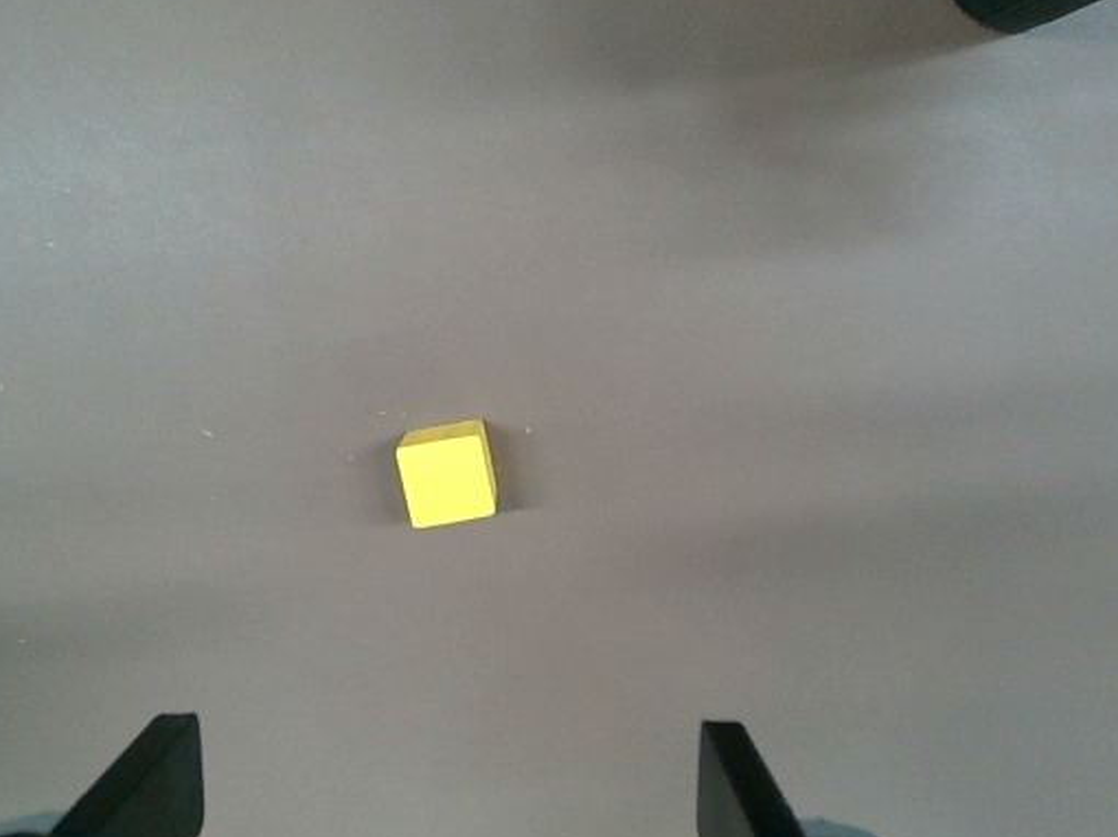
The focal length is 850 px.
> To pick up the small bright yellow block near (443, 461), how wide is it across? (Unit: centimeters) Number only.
5.2
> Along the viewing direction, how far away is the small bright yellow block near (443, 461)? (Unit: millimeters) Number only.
485
